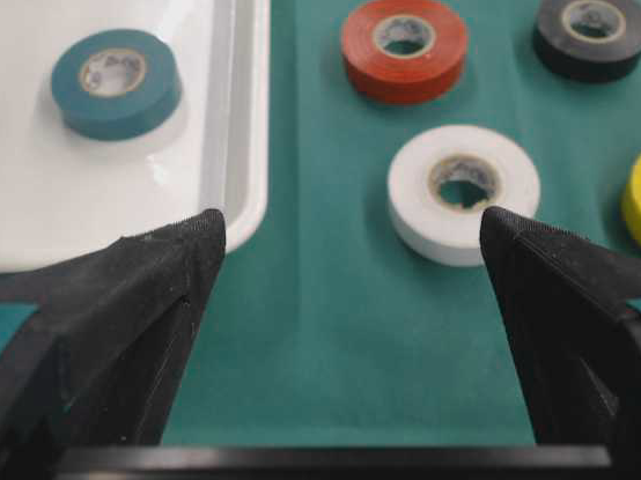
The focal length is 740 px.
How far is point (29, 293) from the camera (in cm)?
10.8
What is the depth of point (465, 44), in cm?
42.4
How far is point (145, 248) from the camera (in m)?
0.131
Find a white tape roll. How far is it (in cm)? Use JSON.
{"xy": [439, 228], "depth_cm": 35.6}
